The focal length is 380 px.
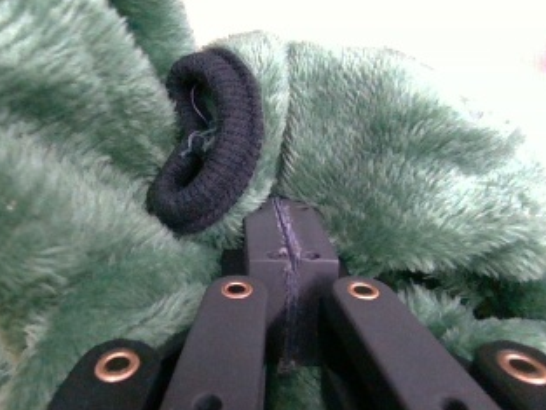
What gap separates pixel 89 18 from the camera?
7.6cm

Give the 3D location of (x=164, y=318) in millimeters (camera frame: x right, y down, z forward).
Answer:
(-21, 22, 73)

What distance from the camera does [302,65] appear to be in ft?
0.324

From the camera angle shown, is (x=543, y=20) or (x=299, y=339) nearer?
(x=299, y=339)

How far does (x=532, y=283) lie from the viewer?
0.085 metres

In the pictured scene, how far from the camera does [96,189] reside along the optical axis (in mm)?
81

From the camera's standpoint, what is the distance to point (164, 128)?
94 millimetres

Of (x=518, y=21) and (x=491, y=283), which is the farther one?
(x=518, y=21)

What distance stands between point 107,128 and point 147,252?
0.098 feet

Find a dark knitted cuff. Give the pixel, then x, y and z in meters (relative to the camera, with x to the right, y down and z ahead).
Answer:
(210, 140), at (-0.016, -0.016, 0.095)

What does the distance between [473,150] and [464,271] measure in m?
0.027

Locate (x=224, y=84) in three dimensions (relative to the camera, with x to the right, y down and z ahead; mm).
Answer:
(-12, -29, 92)

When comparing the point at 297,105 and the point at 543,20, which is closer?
the point at 297,105

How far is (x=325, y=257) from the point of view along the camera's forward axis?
81 millimetres

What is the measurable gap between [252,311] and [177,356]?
1.5 cm

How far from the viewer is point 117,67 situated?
8.3 cm

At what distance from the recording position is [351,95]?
0.318 feet

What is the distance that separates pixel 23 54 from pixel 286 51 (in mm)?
61
